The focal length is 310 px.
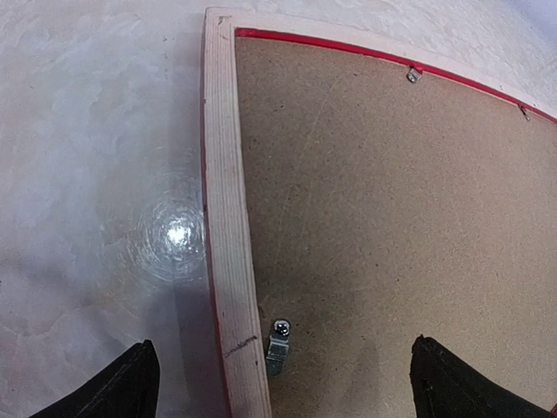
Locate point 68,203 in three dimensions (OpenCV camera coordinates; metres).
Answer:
(-0.091, -0.003, 0.112)

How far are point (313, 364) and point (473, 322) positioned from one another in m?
0.100

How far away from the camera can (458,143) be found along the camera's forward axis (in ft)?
0.570

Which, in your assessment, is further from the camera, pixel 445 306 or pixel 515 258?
pixel 515 258

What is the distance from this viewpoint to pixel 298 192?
0.133 meters

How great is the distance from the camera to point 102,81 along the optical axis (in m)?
0.128

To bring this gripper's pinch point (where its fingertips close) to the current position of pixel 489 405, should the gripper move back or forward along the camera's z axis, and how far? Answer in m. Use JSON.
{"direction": "back", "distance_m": 0.045}

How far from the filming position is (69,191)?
0.113 meters

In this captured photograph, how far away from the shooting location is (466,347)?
0.139 metres

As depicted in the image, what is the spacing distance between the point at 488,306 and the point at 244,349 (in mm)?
147

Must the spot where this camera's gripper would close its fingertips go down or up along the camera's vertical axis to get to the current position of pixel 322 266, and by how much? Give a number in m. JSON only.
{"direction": "up", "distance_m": 0.026}

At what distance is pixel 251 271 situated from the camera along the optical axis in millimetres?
111

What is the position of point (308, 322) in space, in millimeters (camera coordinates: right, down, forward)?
(12, 47, 123)

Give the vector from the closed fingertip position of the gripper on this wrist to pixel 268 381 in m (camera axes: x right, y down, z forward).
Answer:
(-0.006, 0.020, 0.018)

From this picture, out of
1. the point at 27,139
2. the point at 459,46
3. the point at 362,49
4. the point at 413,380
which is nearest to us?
the point at 413,380

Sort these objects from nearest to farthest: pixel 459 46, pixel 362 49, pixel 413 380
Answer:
pixel 413 380 < pixel 362 49 < pixel 459 46

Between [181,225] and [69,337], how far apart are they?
0.070 meters

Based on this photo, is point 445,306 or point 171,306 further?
point 445,306

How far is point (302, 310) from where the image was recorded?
0.124 m

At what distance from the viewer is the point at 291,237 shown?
0.130 metres

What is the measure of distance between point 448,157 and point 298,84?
101mm

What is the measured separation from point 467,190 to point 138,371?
19.2 cm

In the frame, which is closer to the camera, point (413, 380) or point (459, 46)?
point (413, 380)

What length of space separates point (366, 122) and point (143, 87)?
0.115 metres

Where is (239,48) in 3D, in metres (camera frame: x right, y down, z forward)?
(-0.020, -0.081, 0.140)

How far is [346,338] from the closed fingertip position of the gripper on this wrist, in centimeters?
4.3

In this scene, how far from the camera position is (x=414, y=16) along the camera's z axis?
222mm
